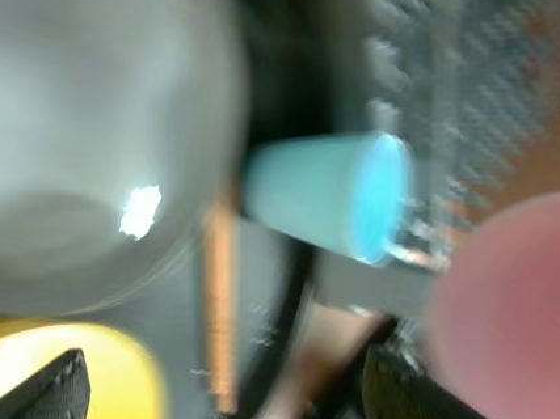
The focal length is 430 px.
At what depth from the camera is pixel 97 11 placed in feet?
0.61

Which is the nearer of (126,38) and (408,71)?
(126,38)

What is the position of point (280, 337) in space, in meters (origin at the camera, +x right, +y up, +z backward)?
(-0.001, -0.103, -0.341)

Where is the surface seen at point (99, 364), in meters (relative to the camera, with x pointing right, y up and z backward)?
(-0.076, -0.066, -0.170)

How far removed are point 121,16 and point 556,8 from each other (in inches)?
26.47

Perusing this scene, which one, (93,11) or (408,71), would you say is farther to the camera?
(408,71)

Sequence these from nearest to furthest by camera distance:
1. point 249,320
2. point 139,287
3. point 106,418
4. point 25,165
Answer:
point 25,165, point 106,418, point 139,287, point 249,320

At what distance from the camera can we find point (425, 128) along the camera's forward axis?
0.30 m

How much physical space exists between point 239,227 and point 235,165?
4.2 centimetres

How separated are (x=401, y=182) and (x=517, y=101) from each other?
1.240 ft

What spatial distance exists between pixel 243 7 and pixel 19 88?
0.15 m

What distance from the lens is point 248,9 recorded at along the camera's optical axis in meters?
0.27

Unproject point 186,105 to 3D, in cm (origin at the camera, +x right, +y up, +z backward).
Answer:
(-5.2, 5.8, -23.3)

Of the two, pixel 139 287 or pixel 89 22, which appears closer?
pixel 89 22

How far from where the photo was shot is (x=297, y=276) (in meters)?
0.35

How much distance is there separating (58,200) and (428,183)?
24.0 cm

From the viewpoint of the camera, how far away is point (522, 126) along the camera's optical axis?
2.016 feet

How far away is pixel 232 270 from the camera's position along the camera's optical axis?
290 mm

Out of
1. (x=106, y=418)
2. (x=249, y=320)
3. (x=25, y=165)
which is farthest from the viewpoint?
(x=249, y=320)

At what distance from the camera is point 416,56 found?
0.28 m

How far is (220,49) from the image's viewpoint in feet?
0.76

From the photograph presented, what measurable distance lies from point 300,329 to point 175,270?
17.7cm

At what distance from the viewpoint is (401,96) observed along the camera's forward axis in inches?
11.78
